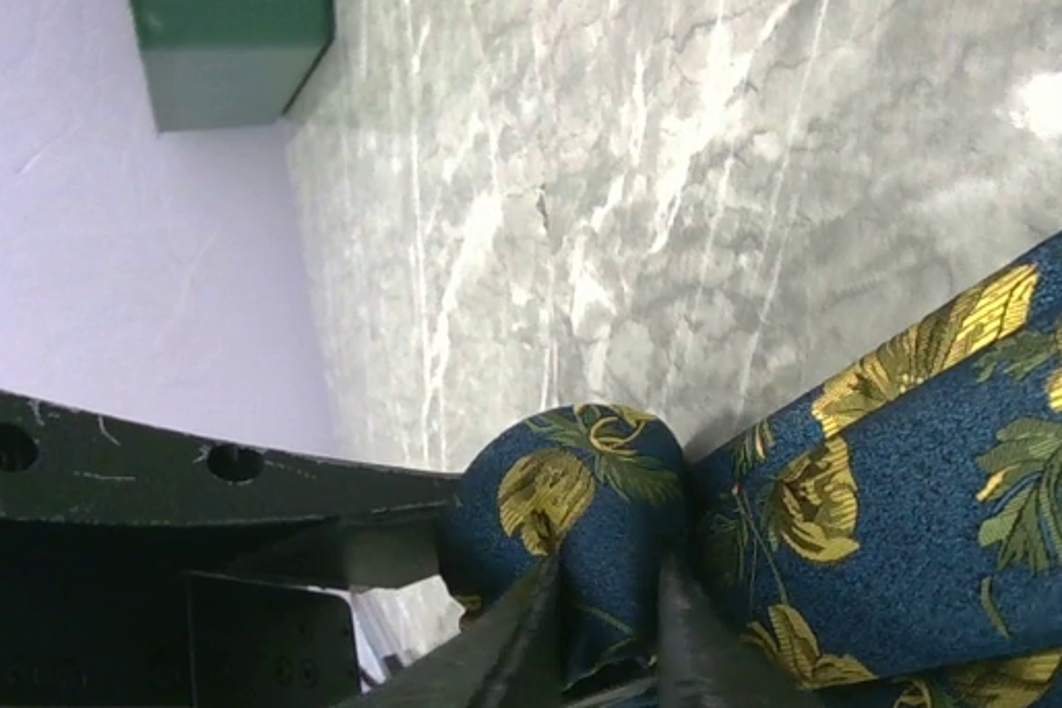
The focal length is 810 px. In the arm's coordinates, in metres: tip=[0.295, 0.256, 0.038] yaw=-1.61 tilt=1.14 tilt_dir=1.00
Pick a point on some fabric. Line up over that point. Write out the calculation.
Fabric: pixel (1021, 512)
Where the gripper would land: (738, 544)
Offset right in the image ≈ 0.067 m
Offset up in the image ≈ 0.038 m
Image right, in the arm's axes = (cos(yaw), sin(yaw)) = (cos(-1.61), sin(-1.61)) = (-0.039, -0.999)
Image up, in the arm's axes = (-sin(yaw), cos(yaw)) = (0.999, -0.039)
Move = offset right * image right + offset up * image up = 0.067 * (-0.039, -0.999) + 0.038 * (0.999, -0.039) = (0.035, -0.068) m
Goal = tip + move = (0.295, 0.256) + (0.035, -0.068) = (0.330, 0.188) m
Length of the move = sqrt(0.035^2 + (-0.068)^2) = 0.076 m
Lined up before the move (within 0.02 m)? 0.076 >= 0.02, so no
